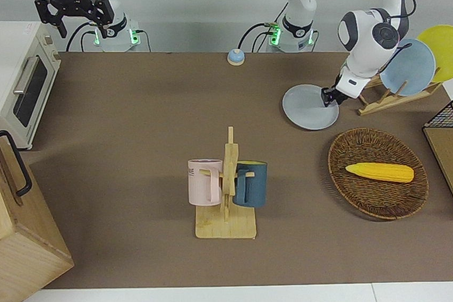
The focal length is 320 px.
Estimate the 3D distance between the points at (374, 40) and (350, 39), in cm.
7.6
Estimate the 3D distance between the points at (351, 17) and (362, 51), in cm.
10.5
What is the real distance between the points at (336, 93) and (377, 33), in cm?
26.3
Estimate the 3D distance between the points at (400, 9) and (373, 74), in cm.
18.4
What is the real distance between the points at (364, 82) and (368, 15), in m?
0.179
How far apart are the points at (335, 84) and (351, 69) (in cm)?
10.7
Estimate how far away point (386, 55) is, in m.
0.812
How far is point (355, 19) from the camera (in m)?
0.864
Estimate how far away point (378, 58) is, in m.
0.821
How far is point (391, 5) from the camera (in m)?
0.886
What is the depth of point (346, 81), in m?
0.909
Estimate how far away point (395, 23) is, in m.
0.868
